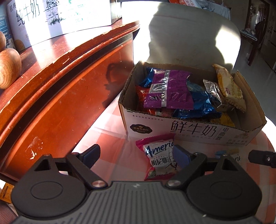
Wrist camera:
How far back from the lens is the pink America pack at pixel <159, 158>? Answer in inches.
7.5 inches
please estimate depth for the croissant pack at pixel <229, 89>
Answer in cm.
22.6 centimetres
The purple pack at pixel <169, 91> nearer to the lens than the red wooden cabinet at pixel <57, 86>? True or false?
false
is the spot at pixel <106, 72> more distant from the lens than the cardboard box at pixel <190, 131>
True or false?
true
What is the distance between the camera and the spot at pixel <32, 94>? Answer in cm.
11.4 centimetres
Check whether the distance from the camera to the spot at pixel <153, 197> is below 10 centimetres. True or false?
true
